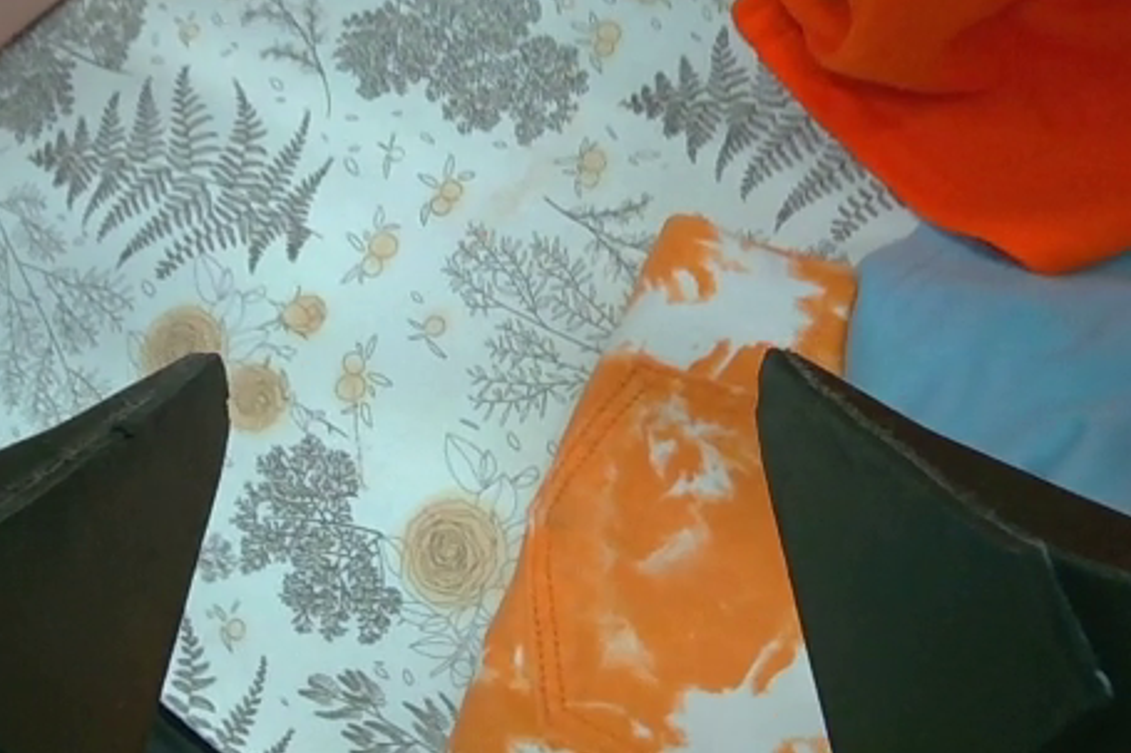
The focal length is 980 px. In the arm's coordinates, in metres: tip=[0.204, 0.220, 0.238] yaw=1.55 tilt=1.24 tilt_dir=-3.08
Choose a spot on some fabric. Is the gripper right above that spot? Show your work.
Fabric: at (1042, 36)
Going straight down, the gripper lands at: (638, 507)
Offset right in the picture ≈ 0.147 m
Offset up in the picture ≈ 0.150 m
Picture right, in the arm's axes = (cos(yaw), sin(yaw)) = (cos(1.55), sin(1.55)) = (0.021, 1.000)
Picture up, in the arm's axes = (-sin(yaw), cos(yaw)) = (-1.000, 0.021)
Move = offset right × picture right + offset up × picture up = 0.147 × (0.021, 1.000) + 0.150 × (-1.000, 0.021) = (-0.147, 0.150) m
New position = tip + move = (0.204, 0.220) + (-0.147, 0.150) = (0.057, 0.370) m
Length of the move = √((-0.147)² + 0.150²) = 0.210 m
Lined up (within 0.02 m)? 0.210 ≥ 0.02, so no
